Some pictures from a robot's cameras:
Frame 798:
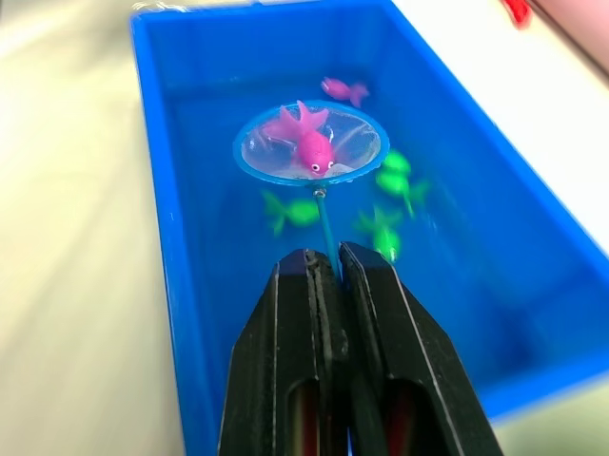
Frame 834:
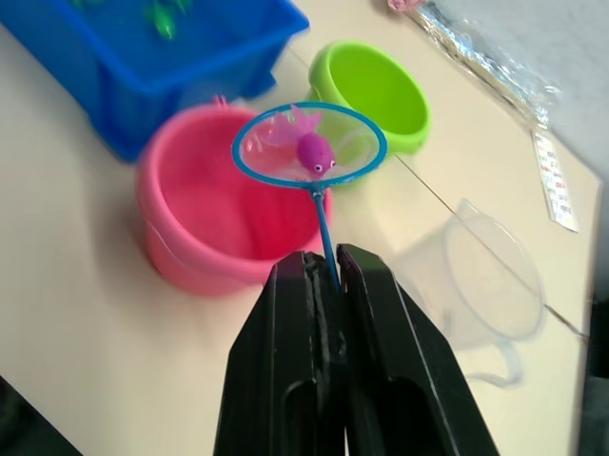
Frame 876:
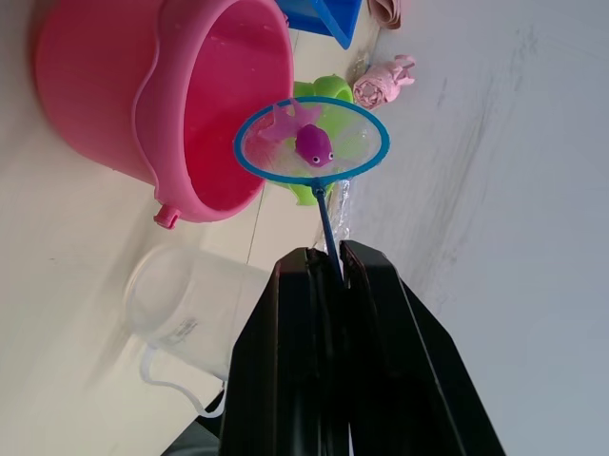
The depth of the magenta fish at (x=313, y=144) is 7 inches.
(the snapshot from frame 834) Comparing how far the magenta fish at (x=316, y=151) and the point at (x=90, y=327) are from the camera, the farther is the point at (x=90, y=327).
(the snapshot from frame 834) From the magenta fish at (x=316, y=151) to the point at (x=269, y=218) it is 4 inches.
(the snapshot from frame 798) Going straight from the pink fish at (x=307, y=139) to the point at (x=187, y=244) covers 3 inches.
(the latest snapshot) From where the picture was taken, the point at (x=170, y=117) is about 5 inches away.
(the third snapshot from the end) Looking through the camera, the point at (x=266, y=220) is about 9 inches away.
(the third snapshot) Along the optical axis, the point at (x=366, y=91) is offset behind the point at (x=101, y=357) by 14 inches.
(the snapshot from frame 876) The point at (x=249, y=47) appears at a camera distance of 8 inches.
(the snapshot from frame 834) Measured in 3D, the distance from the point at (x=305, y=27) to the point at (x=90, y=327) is 12 inches.
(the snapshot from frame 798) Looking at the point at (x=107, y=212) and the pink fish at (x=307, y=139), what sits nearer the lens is the pink fish at (x=307, y=139).
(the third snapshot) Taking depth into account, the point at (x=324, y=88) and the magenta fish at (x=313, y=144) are 6 inches apart.
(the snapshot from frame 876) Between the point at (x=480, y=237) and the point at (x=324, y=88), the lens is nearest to the point at (x=324, y=88).
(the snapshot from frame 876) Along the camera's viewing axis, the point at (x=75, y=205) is 9 inches out.
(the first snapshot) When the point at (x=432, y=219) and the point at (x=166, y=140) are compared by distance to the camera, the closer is the point at (x=166, y=140).
